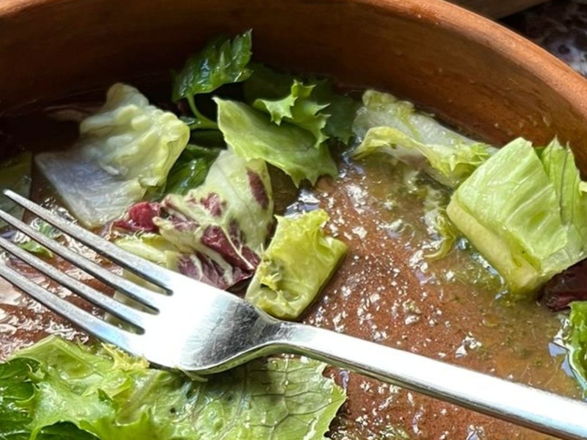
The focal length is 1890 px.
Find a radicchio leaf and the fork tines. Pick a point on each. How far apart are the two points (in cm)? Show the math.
Radicchio leaf: pixel (212, 222), depth ≈ 51.5 cm
Fork tines: pixel (68, 281), depth ≈ 49.5 cm
Offset across the image ≈ 4.0 cm
Depth offset = 51.5 − 49.5 = 2.0 cm
Total distance = √(offset across the image² + depth offset²) = √(4.0² + 2.0²) = 4.5 cm
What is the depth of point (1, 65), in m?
0.515
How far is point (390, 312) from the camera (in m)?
0.507
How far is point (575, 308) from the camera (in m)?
0.495
